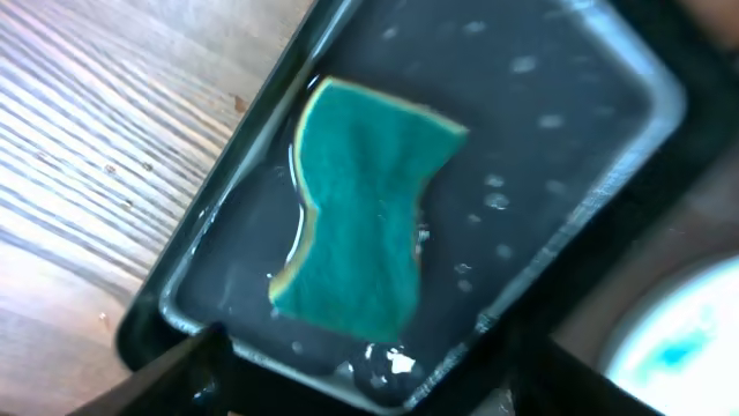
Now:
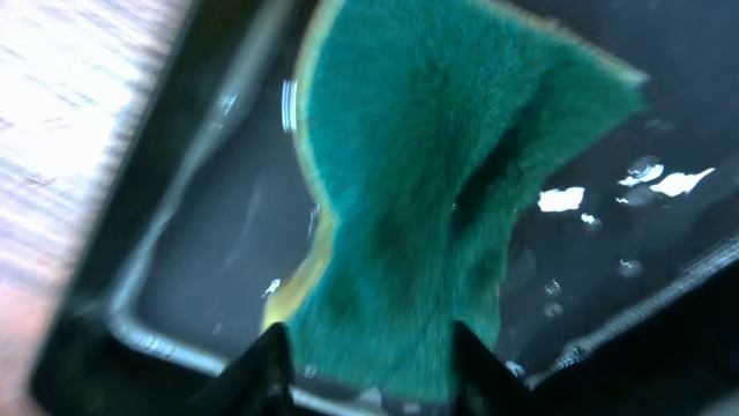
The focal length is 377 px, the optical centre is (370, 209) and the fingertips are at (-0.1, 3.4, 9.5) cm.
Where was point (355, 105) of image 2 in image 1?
[326, 146]
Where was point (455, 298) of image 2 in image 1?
[388, 259]
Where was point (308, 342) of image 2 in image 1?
[300, 300]
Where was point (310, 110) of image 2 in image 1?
[304, 150]
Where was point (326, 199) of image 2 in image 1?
[310, 199]
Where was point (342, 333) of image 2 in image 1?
[321, 288]
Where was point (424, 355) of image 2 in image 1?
[376, 304]
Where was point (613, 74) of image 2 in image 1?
[444, 127]
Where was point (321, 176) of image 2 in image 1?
[309, 183]
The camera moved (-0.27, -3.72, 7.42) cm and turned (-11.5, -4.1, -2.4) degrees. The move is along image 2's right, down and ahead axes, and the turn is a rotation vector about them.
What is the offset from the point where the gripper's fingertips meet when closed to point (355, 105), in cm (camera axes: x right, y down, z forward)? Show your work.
Same point in image 1: (326, 146)
Lens distortion: small
Corrected for the turn = (326, 146) rotated by (11.5, 4.1, 2.4) degrees = (356, 64)
Disparity in y = 64 - 105 = -41 px
Pixels from centre = 64 - 209 = -145 px
Depth = (focal length * move down - pixels from centre * move ahead) / disparity = (377 * (-3.72) - (-145) * 7.42) / (-41) = (-1402.44 - (-1075.9)) / (-41) = -326.54 / (-41) = 8.0 cm
Right of the camera = (x - centre x) * depth / focal length = (355 - 370) * 8.0 / 377 = -0.3 cm
Down from the camera = (y - centre y) * depth / focal length = (105 - 209) * 8.0 / 377 = -2.2 cm
Offset = (right, down, depth) - fingertips = (-0.3, -2.2, 8.0) - (-0.1, 3.4, 9.5) = (-0.2, -5.6, -1.5) cm
Between the fingers? no
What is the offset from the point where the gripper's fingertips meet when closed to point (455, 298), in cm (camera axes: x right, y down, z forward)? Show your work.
Same point in image 1: (388, 259)
Lens distortion: small
Corrected for the turn = (388, 259) rotated by (11.5, 4.1, 2.4) degrees = (415, 184)
Disparity in y = 184 - 298 = -114 px
Pixels from centre = 184 - 209 = -25 px
Depth = (focal length * move down - pixels from centre * move ahead) / disparity = (377 * (-3.72) - (-25) * 7.42) / (-114) = (-1402.44 - (-185.5)) / (-114) = -1216.94 / (-114) = 10.7 cm
Right of the camera = (x - centre x) * depth / focal length = (455 - 370) * 10.7 / 377 = 2.4 cm
Down from the camera = (y - centre y) * depth / focal length = (298 - 209) * 10.7 / 377 = 2.5 cm
Offset = (right, down, depth) - fingertips = (2.4, 2.5, 10.7) - (-0.1, 3.4, 9.5) = (2.5, -0.9, 1.2) cm
Between the fingers? maybe
